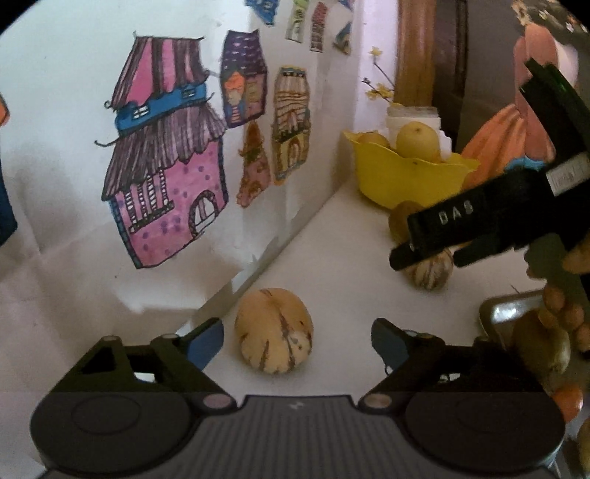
Estimate depth: the spot at pixel (247, 388). Measure in centimetres. Number only.
Answer:
15.1
Estimate depth: the spot at pixel (120, 332). Measure in centimetres. Number only.
Answer:
10.5
Estimate depth: the spot at pixel (194, 374). Measure in centimetres. Number only.
Answer:
7.2
Estimate depth: the spot at pixel (68, 324). Measure in centimetres. Number only.
Answer:
7.9
Estimate depth: the spot at pixel (137, 53). Measure in centimetres. Number only.
Answer:
7.4
